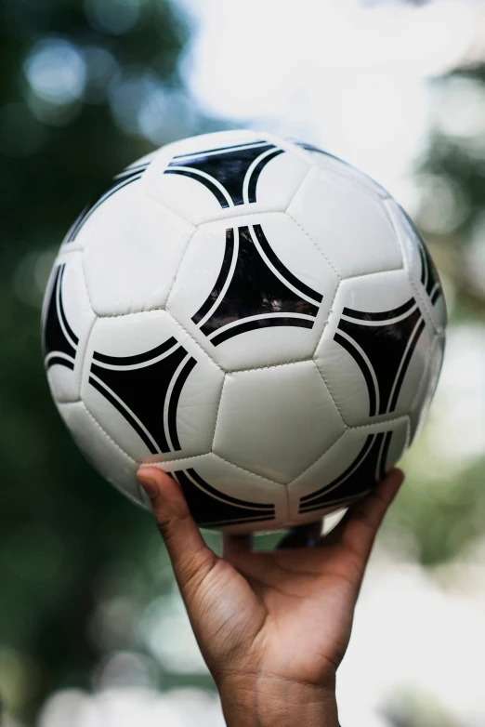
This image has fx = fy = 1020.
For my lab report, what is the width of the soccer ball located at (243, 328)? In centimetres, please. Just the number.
21.5
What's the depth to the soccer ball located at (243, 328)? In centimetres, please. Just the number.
52.7
